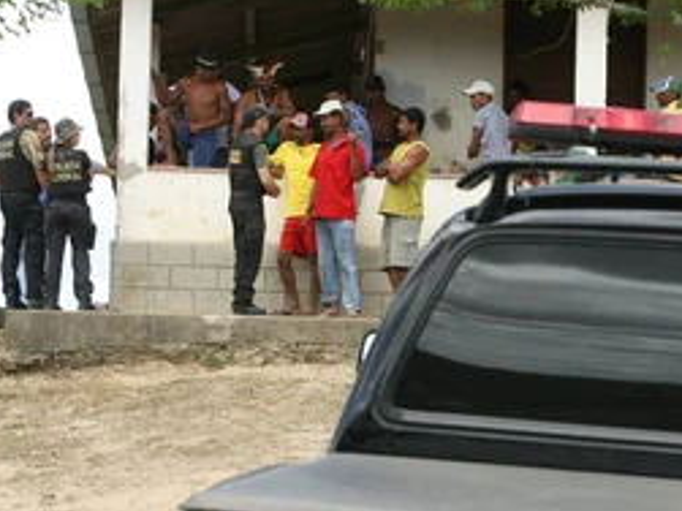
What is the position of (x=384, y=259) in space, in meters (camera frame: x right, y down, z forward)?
(0.36, 0.03, 20.89)

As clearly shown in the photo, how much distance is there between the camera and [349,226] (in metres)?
20.7

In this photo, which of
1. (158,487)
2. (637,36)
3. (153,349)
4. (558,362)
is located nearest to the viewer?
(558,362)

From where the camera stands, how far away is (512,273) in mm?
5311

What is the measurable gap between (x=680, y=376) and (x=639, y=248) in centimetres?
29

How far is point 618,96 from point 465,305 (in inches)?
778

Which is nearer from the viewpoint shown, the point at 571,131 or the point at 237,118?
the point at 571,131

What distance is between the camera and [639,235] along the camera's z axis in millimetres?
5290

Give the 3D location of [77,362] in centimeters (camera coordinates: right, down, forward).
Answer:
(-220, 89, 2102)

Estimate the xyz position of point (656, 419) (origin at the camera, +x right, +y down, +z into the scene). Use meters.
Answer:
(0.65, 0.34, 5.18)

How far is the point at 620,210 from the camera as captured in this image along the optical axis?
5.46 m

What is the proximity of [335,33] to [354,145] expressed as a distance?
311 inches

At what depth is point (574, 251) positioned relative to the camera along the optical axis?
209 inches

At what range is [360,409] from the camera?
17.3 feet

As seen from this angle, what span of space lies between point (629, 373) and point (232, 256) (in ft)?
55.9

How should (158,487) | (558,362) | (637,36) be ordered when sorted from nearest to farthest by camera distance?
1. (558,362)
2. (158,487)
3. (637,36)

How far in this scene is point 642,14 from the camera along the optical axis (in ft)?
51.1

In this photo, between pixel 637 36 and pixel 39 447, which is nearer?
pixel 39 447

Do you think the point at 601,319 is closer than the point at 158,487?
Yes

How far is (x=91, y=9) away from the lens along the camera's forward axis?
80.8 feet

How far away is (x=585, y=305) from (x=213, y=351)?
15534 mm

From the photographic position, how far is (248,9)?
26.1 m

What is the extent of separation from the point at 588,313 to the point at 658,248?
204 millimetres
